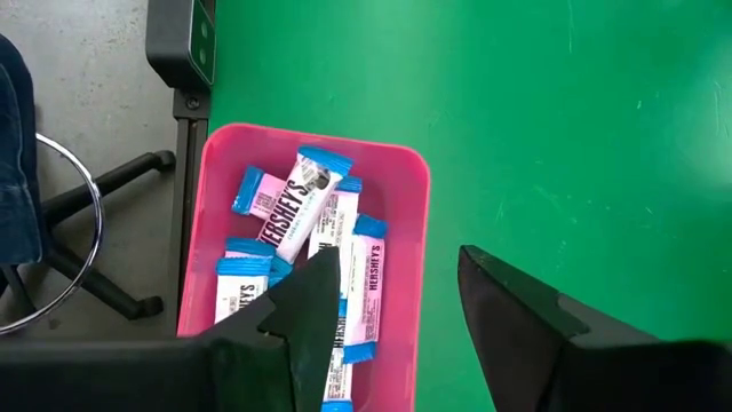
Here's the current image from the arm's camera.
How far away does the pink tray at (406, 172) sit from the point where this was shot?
9.2 inches from the camera.

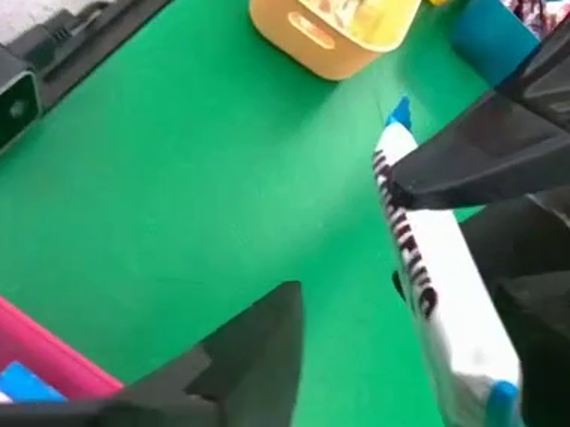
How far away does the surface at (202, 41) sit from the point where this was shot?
13.0 inches from the camera.

